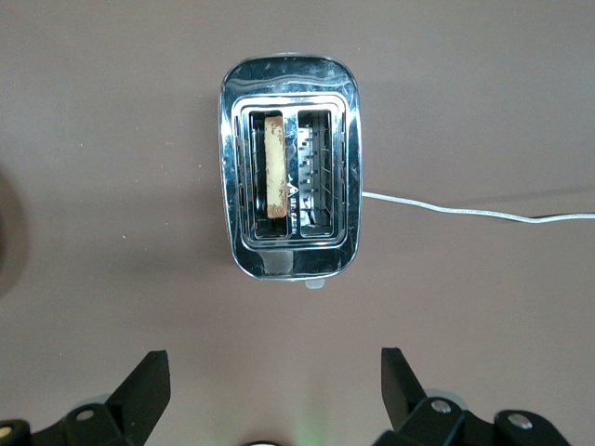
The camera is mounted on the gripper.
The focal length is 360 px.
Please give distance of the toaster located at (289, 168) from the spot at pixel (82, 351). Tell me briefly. 51.8cm or so.
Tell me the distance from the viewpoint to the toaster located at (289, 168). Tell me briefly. About 40.0cm from the camera.
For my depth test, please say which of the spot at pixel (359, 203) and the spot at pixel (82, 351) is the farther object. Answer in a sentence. It would be the spot at pixel (82, 351).
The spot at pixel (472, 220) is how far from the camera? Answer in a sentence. Its depth is about 60.3cm.
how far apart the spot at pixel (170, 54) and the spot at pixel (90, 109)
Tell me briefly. Estimated: 14.7cm.
